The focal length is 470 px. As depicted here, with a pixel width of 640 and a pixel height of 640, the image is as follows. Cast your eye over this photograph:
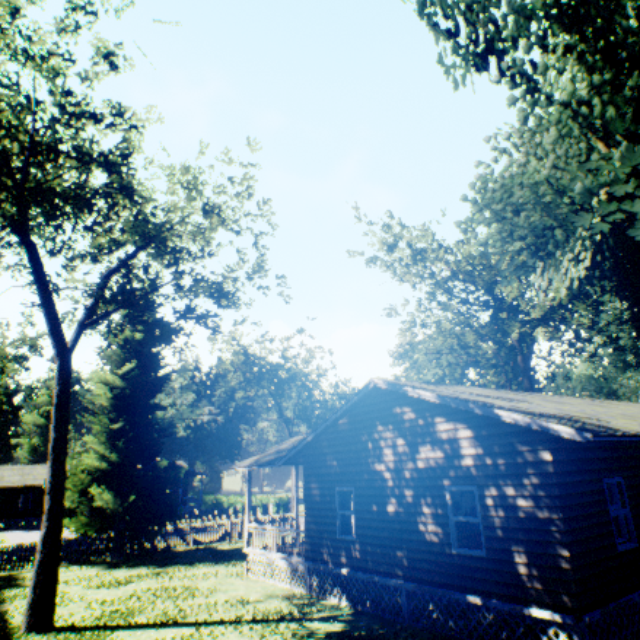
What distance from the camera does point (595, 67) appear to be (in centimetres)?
999

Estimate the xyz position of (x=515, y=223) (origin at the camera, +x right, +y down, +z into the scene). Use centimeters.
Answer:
(685, -333, 1577)

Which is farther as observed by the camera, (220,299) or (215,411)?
(215,411)

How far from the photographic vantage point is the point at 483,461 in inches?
444

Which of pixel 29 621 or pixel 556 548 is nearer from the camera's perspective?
pixel 556 548

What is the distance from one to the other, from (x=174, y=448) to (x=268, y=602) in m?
60.7

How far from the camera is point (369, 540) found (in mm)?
14296

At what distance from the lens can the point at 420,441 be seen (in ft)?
43.0

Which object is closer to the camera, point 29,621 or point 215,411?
point 29,621

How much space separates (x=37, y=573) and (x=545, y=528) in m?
14.6

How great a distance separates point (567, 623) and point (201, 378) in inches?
2934

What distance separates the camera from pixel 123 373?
2904 centimetres

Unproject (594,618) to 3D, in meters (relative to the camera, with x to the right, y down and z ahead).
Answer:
(5.49, 5.96, 8.99)

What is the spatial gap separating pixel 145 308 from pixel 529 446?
14.9m

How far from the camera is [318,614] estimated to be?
14125 mm

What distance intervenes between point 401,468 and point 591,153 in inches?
496

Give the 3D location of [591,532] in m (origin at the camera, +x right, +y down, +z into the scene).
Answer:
(6.00, 4.70, 9.93)

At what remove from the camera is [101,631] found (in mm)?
14047

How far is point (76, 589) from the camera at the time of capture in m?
20.0

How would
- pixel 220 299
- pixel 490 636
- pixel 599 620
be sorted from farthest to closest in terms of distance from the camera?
pixel 220 299
pixel 490 636
pixel 599 620

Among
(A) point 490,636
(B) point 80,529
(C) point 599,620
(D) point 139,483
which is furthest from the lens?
(D) point 139,483

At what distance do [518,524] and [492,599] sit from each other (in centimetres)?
191

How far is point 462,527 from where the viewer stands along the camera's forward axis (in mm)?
21373
